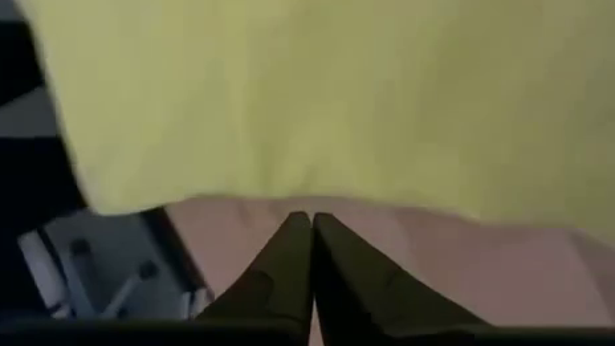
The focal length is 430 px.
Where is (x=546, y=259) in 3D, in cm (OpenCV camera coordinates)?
(6.7, 2.4, 13.0)

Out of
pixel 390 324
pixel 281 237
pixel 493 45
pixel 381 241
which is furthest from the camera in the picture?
pixel 381 241

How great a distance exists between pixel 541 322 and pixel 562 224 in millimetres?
33

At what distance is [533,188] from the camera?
124 mm

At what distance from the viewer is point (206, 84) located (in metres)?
0.16

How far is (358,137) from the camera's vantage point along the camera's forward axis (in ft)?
0.46

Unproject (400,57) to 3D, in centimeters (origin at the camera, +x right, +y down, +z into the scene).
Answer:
(2.7, -3.4, 12.7)

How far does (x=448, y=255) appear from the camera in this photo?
14.2cm

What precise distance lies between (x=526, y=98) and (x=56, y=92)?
199 mm

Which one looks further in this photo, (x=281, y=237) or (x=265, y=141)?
(x=265, y=141)

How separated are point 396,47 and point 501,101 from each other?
32mm

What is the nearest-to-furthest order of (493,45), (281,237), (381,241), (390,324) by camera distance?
(390,324) < (281,237) < (493,45) < (381,241)

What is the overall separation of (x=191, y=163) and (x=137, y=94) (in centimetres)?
3.8

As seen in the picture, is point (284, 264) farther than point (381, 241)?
No

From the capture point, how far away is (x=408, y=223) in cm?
14.4

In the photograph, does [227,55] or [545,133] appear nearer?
[545,133]

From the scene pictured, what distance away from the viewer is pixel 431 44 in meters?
0.12

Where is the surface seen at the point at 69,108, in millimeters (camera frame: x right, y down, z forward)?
(-114, -31, 197)

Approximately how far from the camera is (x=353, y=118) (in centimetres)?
14.0

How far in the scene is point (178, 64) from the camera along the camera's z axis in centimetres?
16.3

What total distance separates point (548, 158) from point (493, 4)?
0.141ft

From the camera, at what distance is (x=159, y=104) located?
6.82 inches

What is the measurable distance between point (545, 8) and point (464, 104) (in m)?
0.03
